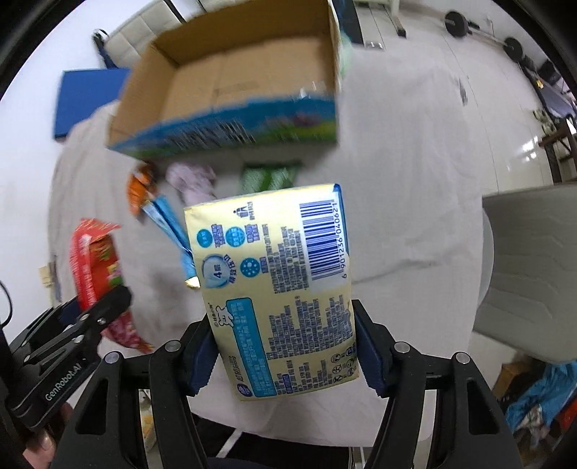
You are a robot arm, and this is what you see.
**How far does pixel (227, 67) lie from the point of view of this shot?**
26.7 centimetres.

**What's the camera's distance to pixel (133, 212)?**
28.9 centimetres.

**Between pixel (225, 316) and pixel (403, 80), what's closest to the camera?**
Pixel (225, 316).

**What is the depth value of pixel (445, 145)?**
20.7 centimetres.

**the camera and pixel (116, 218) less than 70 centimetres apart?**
Yes.

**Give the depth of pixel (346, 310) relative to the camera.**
8.7 centimetres.

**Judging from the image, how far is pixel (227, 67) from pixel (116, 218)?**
31.4 centimetres.

